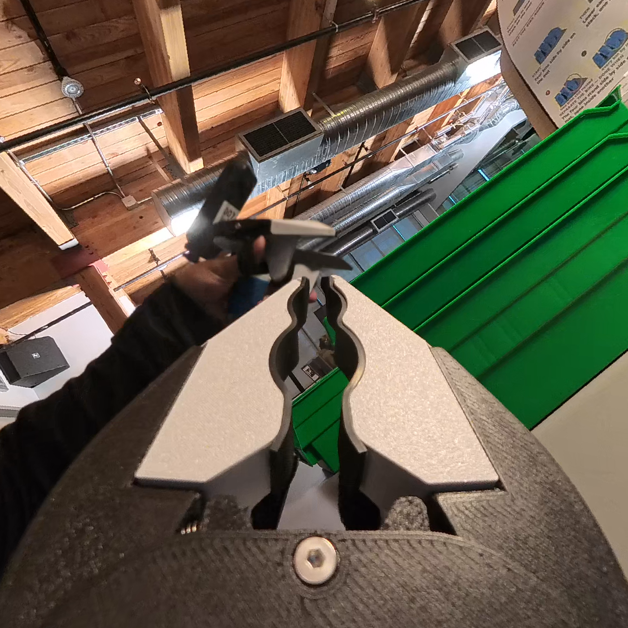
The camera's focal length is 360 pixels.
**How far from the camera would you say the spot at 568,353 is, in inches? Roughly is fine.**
10 inches

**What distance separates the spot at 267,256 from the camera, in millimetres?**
360 millimetres

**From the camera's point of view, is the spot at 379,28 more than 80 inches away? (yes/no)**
Yes

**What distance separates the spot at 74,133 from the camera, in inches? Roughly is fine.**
105 inches

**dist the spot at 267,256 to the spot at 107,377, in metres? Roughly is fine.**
0.24 metres

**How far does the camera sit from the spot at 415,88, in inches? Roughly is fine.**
145 inches

